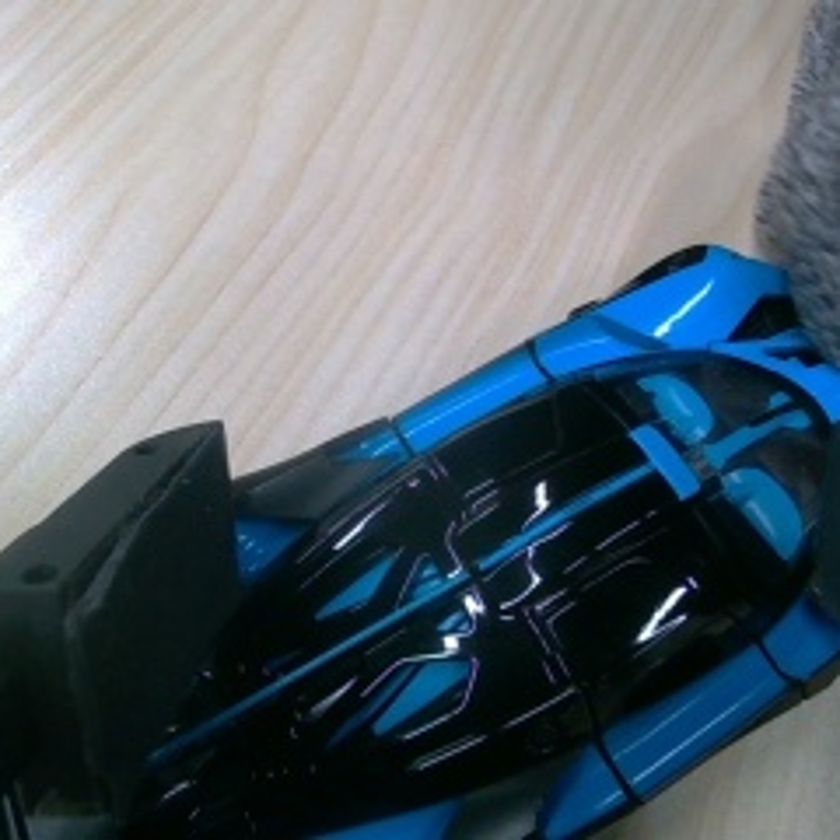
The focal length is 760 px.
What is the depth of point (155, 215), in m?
0.169
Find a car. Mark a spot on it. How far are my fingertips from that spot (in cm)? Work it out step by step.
Where the fingertips would meet: pixel (516, 470), depth ≈ 11.4 cm
Car: pixel (526, 621), depth ≈ 8.3 cm
Ahead = object depth − fingertip depth = 8.3 − 11.4 = -3.1 cm
Right of the fingertips ≈ -0.1 cm
Down from the fingertips ≈ 1.4 cm
Distance = √(ahead² + right² + down²) = √((-3.1)² + (-0.1)² + 1.4²) = 3.4 cm
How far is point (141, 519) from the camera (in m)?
0.070
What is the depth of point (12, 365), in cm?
14.9
